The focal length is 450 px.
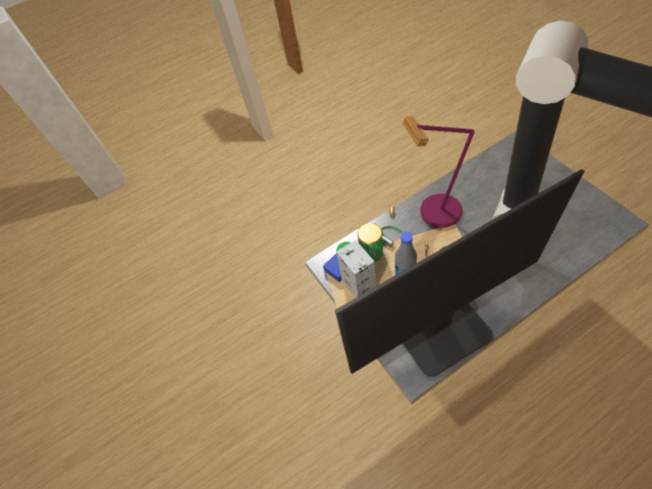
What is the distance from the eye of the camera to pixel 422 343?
123.2 centimetres

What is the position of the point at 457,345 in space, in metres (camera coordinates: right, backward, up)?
(0.353, -1.217, -0.271)

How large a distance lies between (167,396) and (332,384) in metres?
0.718

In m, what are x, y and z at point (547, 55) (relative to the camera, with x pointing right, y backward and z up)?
(0.391, -0.802, 0.333)

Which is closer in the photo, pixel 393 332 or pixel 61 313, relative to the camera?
pixel 393 332

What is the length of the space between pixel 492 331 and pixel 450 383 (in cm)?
69.9

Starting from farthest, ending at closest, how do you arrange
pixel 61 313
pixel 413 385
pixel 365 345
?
pixel 61 313 → pixel 413 385 → pixel 365 345

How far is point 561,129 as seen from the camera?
251.7 cm

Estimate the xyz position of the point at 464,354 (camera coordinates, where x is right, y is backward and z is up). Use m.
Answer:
(0.365, -1.203, -0.290)

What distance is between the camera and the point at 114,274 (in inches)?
92.64

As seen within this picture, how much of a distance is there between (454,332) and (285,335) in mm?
989

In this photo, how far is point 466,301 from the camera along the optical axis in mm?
1127

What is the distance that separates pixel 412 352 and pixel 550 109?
2.225ft

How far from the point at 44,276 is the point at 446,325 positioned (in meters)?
2.158

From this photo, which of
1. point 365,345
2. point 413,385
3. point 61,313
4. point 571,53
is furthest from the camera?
point 61,313

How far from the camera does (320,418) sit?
72.47 inches

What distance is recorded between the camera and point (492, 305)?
127.9 cm

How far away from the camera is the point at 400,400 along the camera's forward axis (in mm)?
1839

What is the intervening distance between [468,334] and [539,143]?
531 millimetres

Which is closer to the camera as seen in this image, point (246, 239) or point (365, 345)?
point (365, 345)

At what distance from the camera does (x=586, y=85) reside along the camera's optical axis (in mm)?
828

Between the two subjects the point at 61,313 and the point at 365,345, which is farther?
the point at 61,313

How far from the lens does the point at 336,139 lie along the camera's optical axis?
2691 millimetres
